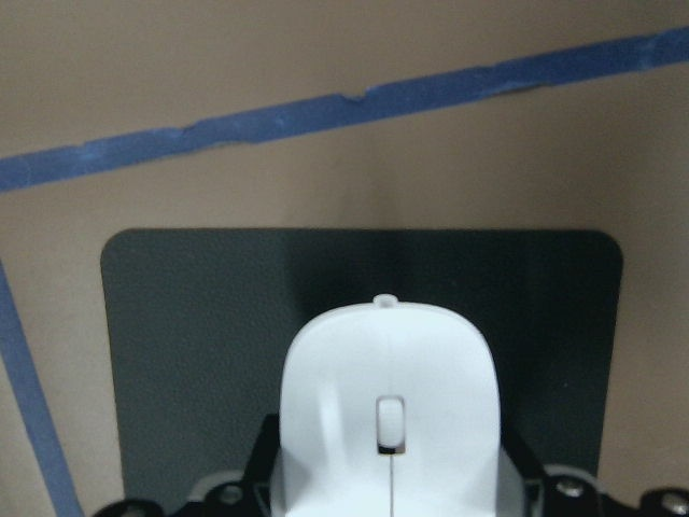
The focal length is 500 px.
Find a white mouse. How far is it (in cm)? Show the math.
Location: (391, 403)
Endpoints: (280, 406), (498, 406)
Size in the image = 498 - 280 = 218 px
Physical size: about 5.7 cm
Distance from the camera = focal length * physical size / size in the image = 500 * 5.7 / 218 = 13.1 cm
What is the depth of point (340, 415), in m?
0.13
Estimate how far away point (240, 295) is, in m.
0.16
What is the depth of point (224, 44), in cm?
14.8
